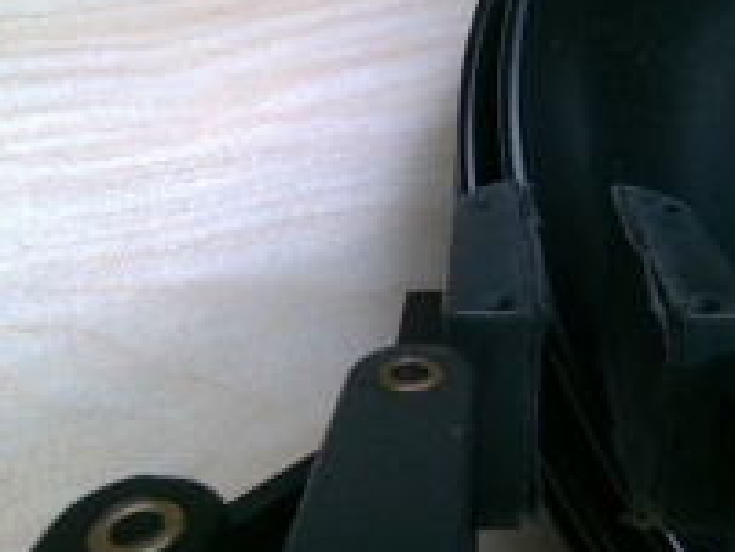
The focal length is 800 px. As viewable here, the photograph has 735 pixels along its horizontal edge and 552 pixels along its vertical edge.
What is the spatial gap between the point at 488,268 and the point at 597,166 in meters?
0.07

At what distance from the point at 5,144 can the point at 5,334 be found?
0.04 metres

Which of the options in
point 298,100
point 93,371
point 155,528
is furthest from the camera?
point 298,100

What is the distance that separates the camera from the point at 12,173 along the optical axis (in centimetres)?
15.3

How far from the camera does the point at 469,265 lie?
0.09m

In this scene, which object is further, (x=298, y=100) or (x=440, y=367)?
(x=298, y=100)

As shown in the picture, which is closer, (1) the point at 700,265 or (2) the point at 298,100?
(1) the point at 700,265

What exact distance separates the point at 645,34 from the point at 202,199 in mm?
96

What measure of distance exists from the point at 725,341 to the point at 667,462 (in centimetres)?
1.4

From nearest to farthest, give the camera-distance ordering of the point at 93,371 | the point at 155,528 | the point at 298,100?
the point at 155,528 < the point at 93,371 < the point at 298,100

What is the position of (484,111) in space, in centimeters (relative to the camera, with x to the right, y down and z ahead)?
(1.8, -2.6, 12.1)

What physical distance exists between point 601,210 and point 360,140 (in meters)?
0.05

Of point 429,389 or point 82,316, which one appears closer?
point 429,389

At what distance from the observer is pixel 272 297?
0.494 feet

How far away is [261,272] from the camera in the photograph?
0.499 ft

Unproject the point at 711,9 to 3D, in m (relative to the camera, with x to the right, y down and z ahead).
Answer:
(0.077, -0.060, 0.166)

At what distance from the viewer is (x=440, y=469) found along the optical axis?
6.3 centimetres

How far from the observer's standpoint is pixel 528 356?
0.08 metres

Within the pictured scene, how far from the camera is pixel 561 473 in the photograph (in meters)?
0.09

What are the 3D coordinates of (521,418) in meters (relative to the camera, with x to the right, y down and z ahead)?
(0.016, 0.014, 0.080)

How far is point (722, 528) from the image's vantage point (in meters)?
0.08

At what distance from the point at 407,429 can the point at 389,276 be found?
88 millimetres

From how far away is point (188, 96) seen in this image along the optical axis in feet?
0.54
